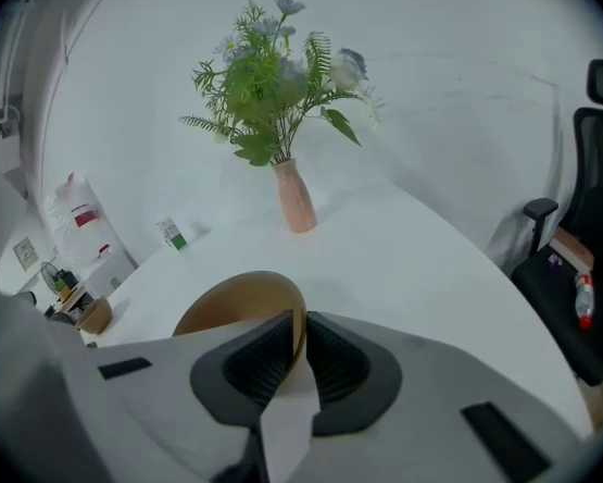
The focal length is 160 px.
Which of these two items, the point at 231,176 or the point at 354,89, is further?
the point at 231,176

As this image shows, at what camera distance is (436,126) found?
0.280m

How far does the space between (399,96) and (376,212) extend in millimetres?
289

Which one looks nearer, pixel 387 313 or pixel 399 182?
pixel 387 313

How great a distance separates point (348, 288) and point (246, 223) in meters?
0.368

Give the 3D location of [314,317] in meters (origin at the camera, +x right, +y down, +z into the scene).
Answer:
(0.008, 0.047, 0.097)

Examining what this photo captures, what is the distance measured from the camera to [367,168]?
36.8 centimetres

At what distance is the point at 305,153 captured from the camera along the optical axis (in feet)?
1.205

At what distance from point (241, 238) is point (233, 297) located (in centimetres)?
25.1

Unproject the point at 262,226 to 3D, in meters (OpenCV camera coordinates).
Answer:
(-0.097, -0.036, 0.397)

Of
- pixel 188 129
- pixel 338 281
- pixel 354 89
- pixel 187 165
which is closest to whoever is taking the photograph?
pixel 354 89

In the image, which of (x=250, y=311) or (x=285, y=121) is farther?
(x=285, y=121)

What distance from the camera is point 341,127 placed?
0.156 m

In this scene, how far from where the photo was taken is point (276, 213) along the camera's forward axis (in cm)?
44.0

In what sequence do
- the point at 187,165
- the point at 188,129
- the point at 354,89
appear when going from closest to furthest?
1. the point at 354,89
2. the point at 188,129
3. the point at 187,165

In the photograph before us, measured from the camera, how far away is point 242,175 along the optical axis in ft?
1.355

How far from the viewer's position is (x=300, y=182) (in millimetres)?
271

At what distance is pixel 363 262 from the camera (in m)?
0.198

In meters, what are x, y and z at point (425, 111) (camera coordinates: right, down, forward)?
(0.297, -0.304, 0.267)

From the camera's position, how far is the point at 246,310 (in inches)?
5.69

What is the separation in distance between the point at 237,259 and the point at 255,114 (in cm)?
24.5

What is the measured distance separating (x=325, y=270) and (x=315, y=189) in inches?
10.55
